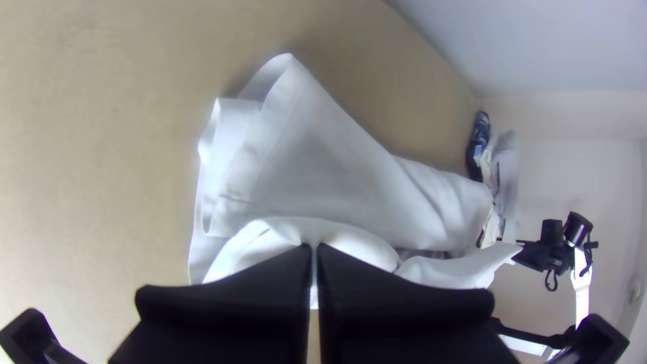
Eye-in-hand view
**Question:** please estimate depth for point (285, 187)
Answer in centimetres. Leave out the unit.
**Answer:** 18.4

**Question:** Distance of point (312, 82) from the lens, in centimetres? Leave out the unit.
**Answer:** 18.7

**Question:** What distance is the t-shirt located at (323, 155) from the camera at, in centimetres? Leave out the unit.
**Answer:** 21.0

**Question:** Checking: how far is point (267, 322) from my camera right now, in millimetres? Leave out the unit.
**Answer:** 40

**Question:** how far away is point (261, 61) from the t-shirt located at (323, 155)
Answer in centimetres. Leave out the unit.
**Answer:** 9.7

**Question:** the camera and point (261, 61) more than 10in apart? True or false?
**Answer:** False.

